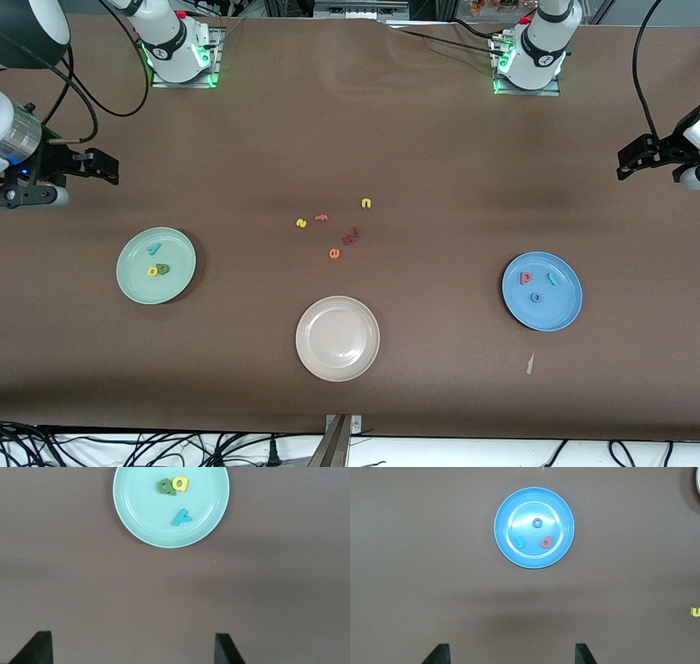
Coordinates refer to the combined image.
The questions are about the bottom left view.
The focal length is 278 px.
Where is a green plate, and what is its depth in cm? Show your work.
Location: (138, 508)
Endpoints: (113, 489), (229, 489)
Size in the image = 229 - 113 = 116 px
True size ≈ 19.9 cm
Depth = focal length · true size / size in the image = 278 · 19.9 / 116 = 47.7 cm
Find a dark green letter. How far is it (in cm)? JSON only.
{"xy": [165, 486], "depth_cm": 48.5}
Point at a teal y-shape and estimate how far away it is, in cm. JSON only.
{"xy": [181, 517], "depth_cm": 49.4}
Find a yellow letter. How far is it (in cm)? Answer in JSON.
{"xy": [181, 483], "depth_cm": 48.2}
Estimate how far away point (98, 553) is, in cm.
52.3
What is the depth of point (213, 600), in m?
0.541
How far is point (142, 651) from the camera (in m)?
0.568
